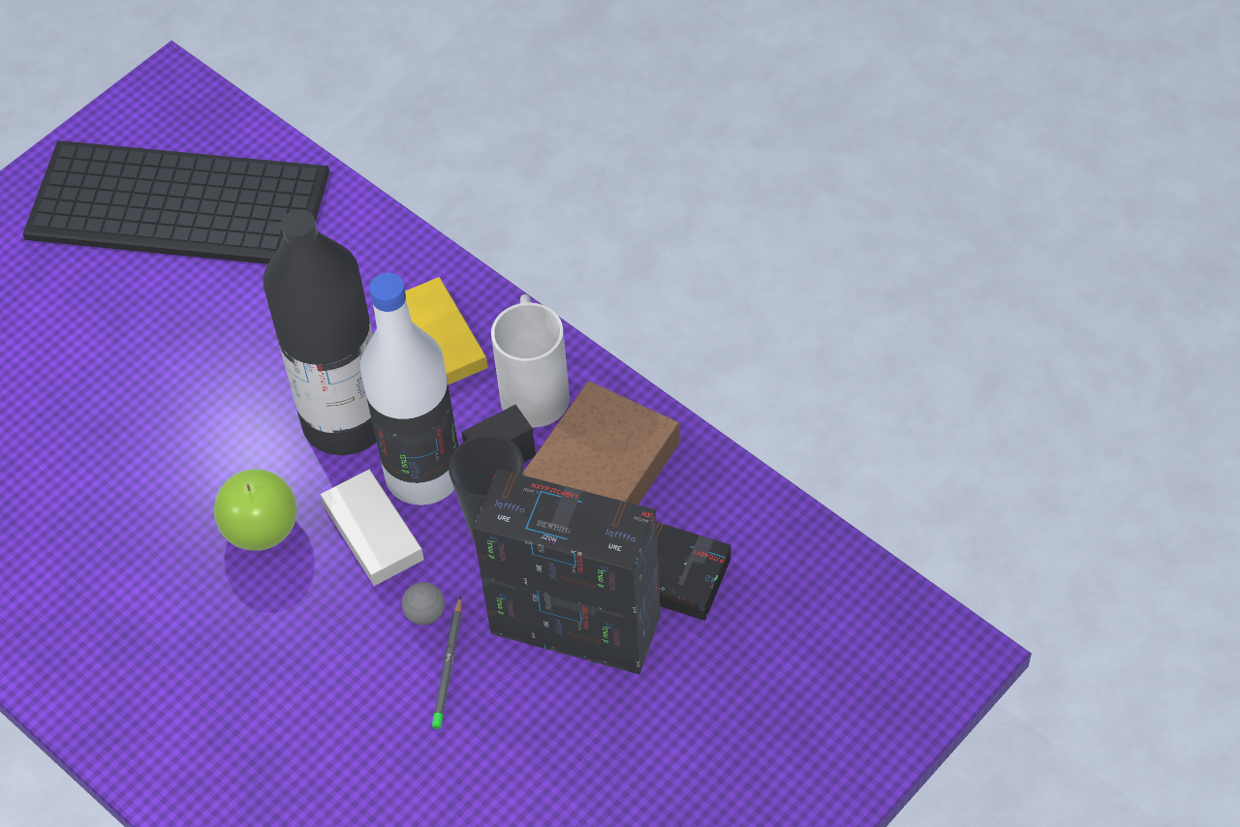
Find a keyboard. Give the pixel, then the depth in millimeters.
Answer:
[170,201], 2442 millimeters

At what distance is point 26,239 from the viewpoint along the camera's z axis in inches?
96.01

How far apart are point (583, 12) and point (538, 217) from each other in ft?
1.282

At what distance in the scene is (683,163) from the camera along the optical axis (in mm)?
3251

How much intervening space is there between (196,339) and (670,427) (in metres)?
0.506

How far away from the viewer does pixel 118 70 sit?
3.388 metres

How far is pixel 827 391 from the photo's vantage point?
3.026 meters

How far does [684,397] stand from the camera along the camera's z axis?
9.937 feet

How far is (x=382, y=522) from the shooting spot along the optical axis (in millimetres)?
2205

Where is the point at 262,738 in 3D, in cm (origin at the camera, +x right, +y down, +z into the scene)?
(-32.6, 29.6, 210.7)

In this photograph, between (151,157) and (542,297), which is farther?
(542,297)

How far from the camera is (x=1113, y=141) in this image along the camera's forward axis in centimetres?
324.5

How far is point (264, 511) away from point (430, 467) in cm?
16.0

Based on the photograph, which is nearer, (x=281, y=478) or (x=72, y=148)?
(x=281, y=478)

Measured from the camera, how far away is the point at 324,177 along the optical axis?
8.067 feet

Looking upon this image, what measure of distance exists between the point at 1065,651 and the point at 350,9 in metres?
1.443

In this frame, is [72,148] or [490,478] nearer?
[490,478]

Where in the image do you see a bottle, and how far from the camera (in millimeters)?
[322, 334], 2109 millimeters

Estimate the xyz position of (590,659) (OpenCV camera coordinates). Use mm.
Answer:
(-27, 228, 2136)
